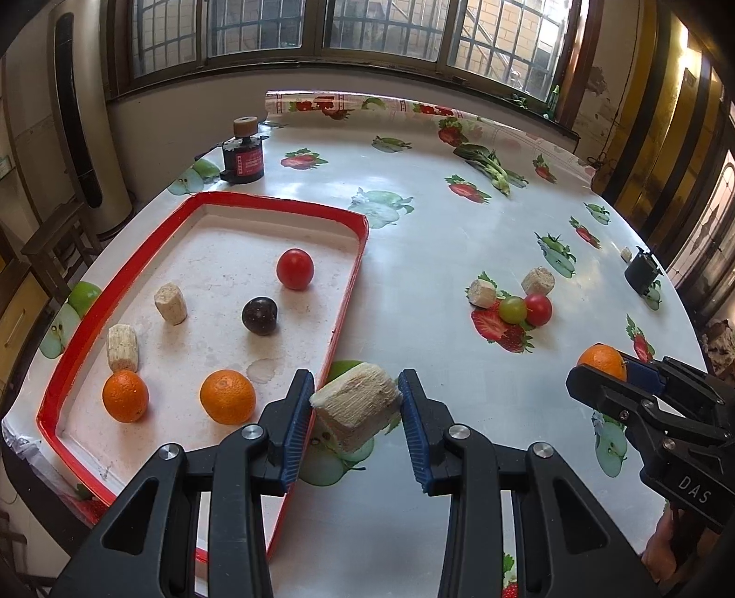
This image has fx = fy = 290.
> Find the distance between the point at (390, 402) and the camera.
~10.4 centimetres
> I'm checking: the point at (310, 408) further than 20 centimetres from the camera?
no
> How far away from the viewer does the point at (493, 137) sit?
~56.5 centimetres
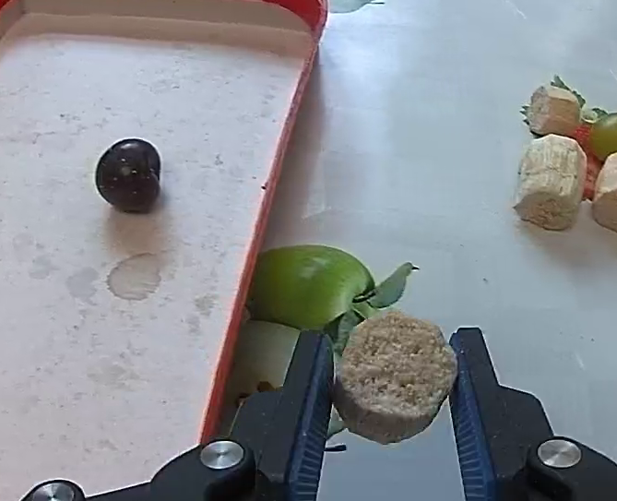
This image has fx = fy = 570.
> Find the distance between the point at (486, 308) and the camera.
~20.1 centimetres
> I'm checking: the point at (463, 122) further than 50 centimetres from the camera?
no
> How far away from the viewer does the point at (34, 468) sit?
~16.1 centimetres
